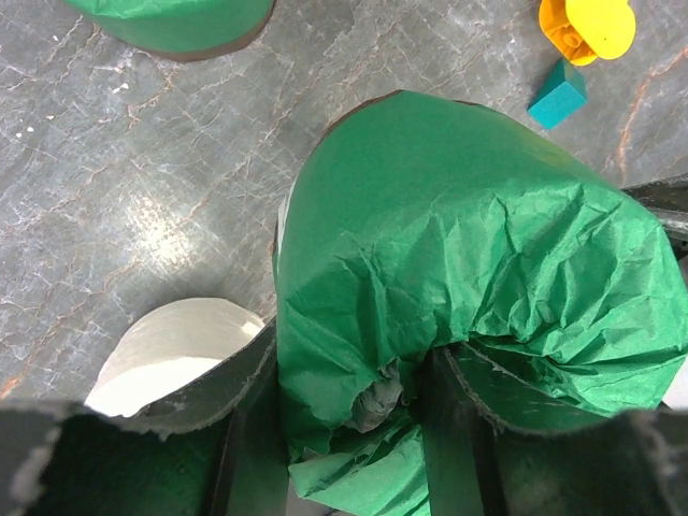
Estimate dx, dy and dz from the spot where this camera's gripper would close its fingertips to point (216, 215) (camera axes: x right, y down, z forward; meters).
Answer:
(-0.091, -0.048, 0.172)

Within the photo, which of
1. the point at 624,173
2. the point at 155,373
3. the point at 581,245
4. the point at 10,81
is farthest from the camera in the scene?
the point at 624,173

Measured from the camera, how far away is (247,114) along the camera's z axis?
0.310m

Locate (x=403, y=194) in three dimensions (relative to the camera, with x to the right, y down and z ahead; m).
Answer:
(0.012, -0.013, 0.096)

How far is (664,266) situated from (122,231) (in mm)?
303

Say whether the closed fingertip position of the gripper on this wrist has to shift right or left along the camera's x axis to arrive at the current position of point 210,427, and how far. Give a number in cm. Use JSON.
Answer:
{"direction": "left", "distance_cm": 2.2}

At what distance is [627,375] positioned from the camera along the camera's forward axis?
110 millimetres

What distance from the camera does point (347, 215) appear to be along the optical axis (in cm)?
9.8

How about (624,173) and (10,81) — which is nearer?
(10,81)

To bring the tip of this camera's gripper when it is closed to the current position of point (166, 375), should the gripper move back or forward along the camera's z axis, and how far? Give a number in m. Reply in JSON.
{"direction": "forward", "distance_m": 0.087}

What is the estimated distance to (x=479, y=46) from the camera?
1.084 feet

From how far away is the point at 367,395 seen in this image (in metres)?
0.110

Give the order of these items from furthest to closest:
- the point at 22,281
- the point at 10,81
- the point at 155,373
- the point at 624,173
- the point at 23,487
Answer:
the point at 624,173
the point at 22,281
the point at 10,81
the point at 155,373
the point at 23,487

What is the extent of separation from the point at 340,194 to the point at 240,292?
0.807 feet

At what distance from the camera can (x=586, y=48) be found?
0.331 metres

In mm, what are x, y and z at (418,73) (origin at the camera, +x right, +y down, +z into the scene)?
(53, -130, 326)

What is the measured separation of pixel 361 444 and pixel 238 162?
0.792ft

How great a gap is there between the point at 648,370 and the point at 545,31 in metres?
0.307

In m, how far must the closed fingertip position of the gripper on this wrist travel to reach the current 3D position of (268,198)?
0.194

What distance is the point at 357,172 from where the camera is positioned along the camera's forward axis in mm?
109

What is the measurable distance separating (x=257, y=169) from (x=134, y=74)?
0.301 feet

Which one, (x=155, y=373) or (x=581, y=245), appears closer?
(x=581, y=245)

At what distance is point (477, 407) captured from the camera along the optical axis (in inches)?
2.84

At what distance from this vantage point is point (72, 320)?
12.51 inches

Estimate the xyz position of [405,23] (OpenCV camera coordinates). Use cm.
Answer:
(4.2, -16.1, 31.6)

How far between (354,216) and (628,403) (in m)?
0.090
